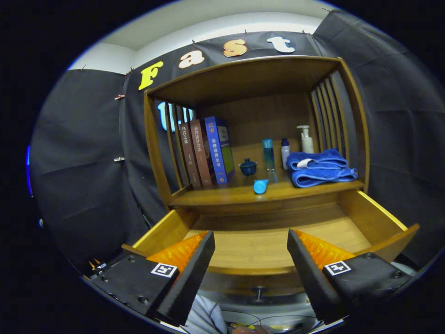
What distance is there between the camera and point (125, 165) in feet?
4.222

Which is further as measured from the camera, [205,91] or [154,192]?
[154,192]

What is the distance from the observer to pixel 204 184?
0.577 metres

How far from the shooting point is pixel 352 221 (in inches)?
10.31

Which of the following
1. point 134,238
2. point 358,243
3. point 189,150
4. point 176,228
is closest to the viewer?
point 358,243

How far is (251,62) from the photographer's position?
1.016 ft

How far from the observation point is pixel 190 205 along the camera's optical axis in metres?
0.403

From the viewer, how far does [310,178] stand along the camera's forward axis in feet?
1.107

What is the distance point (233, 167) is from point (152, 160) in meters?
0.360

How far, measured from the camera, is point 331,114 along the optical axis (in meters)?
0.395

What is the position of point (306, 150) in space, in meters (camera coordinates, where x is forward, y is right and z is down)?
(0.499, 0.306, -0.074)

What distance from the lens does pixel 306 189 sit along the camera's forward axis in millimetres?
324

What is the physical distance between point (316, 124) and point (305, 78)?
23.6 cm

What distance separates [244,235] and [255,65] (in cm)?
54.8

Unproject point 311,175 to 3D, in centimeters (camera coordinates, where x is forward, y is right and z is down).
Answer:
(32.8, 21.8, 2.2)

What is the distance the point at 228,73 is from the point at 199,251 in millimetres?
489

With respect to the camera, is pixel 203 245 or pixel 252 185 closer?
pixel 203 245

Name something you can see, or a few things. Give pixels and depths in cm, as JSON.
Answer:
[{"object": "cabinet", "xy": [154, 138], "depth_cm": 42.9}, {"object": "small dark blue lidded pot", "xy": [248, 166], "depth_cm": 56.7}, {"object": "white pump dispenser", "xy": [306, 138], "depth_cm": 49.2}, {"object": "countertop", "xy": [228, 193], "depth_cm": 43.2}, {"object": "drawer", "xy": [256, 241], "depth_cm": 33.2}, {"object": "tall teal bottle", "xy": [267, 154], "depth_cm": 55.4}]
